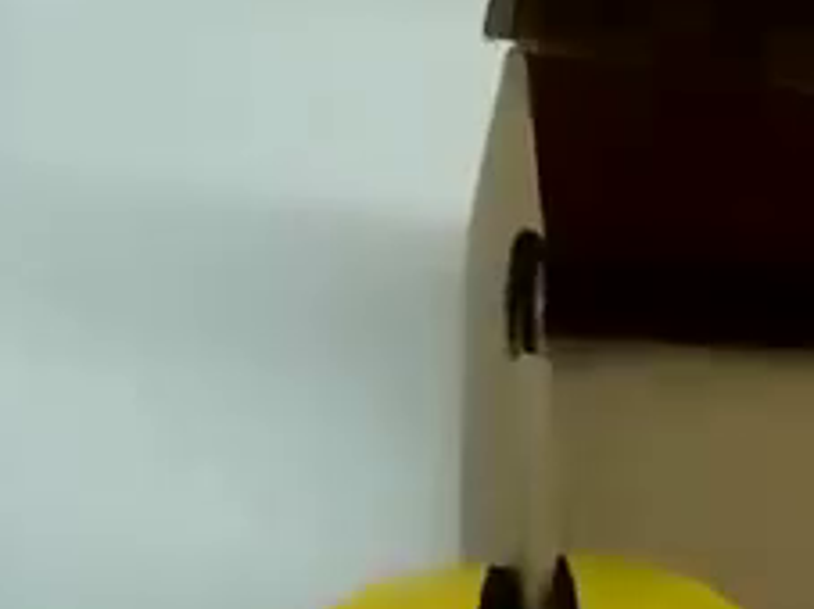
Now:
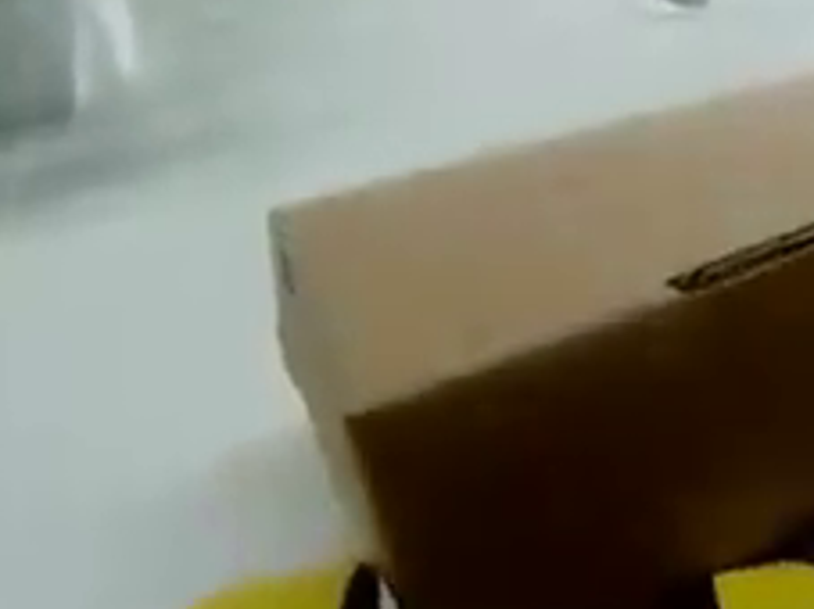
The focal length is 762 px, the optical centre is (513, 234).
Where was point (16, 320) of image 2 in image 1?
[158, 51]
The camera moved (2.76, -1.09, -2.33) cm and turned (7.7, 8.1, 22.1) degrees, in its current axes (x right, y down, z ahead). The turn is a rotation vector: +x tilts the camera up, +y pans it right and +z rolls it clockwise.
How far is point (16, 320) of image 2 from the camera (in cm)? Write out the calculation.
Match in image 1: (158, 51)
Lens distortion: too large to triangulate
Depth: about 30.6 cm
